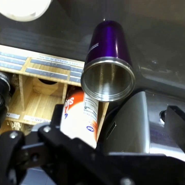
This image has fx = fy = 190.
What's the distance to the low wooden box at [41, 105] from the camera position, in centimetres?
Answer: 50.3 centimetres.
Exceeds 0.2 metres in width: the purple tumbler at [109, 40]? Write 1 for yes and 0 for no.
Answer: 0
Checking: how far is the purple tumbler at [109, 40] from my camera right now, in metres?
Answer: 0.320 metres.
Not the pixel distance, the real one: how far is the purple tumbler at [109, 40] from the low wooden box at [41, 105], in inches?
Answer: 10.5 inches.
